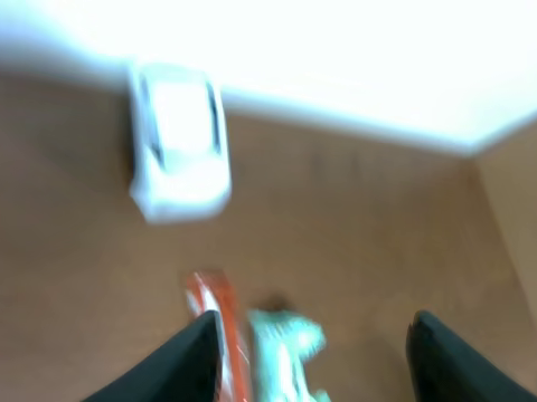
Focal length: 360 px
finger-to-red packet near 208,288 gap - 11.5 inches
